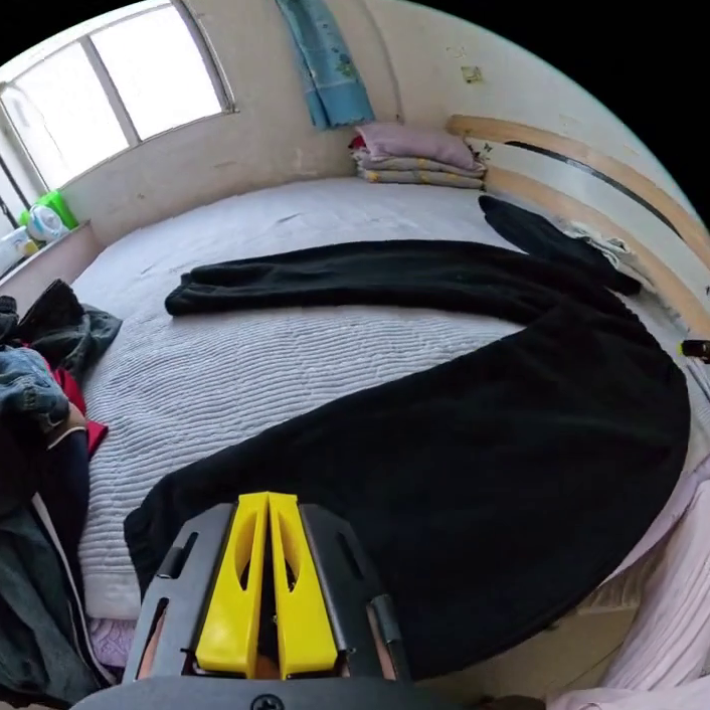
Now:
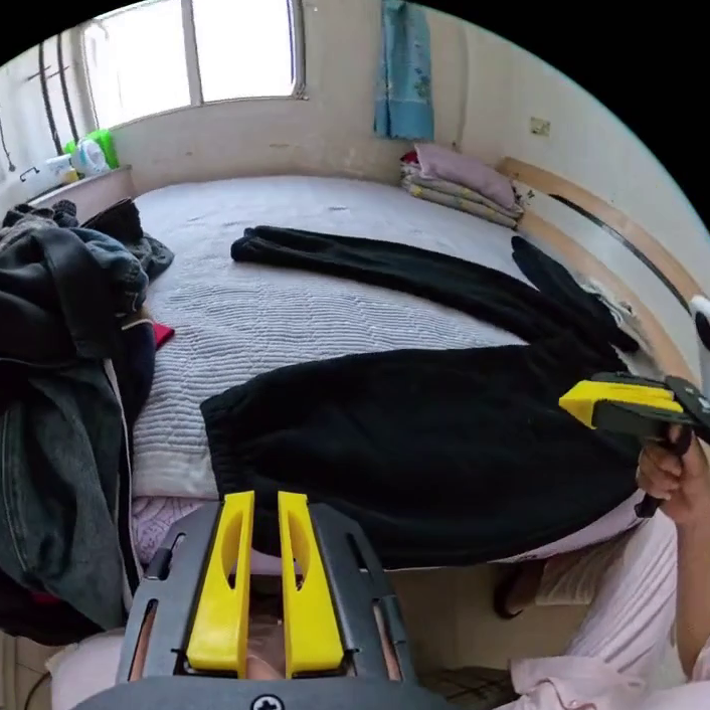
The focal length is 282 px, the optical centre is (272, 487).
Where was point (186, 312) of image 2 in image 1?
[122, 398]
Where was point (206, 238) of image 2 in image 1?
[151, 293]
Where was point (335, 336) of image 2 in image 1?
[264, 397]
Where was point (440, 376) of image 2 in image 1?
[396, 422]
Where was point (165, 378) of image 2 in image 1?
[98, 490]
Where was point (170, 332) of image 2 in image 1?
[103, 430]
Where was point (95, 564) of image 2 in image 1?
[65, 680]
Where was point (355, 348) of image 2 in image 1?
[286, 409]
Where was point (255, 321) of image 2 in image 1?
[182, 397]
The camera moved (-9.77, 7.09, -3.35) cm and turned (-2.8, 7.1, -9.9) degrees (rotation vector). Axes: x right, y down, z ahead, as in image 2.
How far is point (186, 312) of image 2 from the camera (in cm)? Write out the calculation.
Match in image 1: (122, 398)
Lens distortion: too large to triangulate
Depth ≈ 34.3 cm
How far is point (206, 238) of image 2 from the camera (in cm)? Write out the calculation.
Match in image 1: (151, 293)
Lens distortion: too large to triangulate
Depth ≈ 50.0 cm
